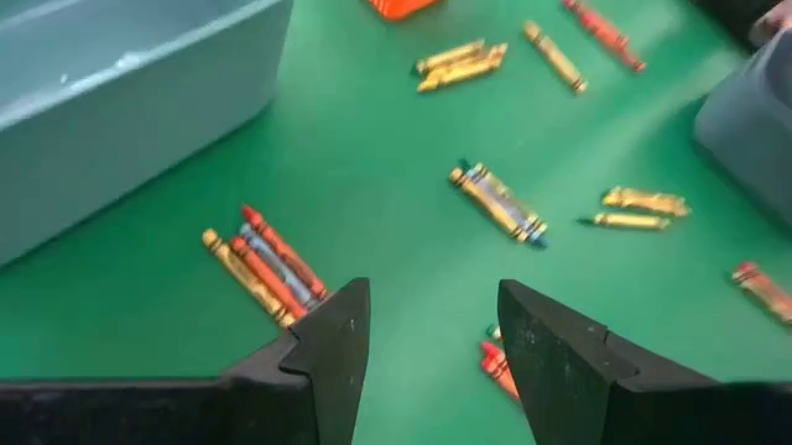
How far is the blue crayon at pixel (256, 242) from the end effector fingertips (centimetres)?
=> Approximately 18.6 centimetres.
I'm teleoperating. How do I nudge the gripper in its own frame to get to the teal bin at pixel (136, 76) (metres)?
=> You'd move 0.121 metres left, 0.058 metres up and 0.081 metres forward.
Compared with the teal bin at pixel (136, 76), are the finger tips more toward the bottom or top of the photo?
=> The finger tips are nearer the bottom of the photo than the teal bin at pixel (136, 76).
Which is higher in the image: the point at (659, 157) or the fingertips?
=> In the image, the point at (659, 157) appears higher than the fingertips.
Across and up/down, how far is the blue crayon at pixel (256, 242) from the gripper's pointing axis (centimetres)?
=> Go 10.5 centimetres left and 4.5 centimetres down.
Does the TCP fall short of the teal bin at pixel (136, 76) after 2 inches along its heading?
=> yes
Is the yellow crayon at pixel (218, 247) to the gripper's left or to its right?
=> My answer: left.
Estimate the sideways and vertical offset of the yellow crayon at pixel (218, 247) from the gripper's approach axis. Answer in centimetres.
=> It's 12.7 centimetres left and 4.6 centimetres down.
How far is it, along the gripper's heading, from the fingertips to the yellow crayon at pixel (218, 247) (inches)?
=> Estimated 5.5 inches.
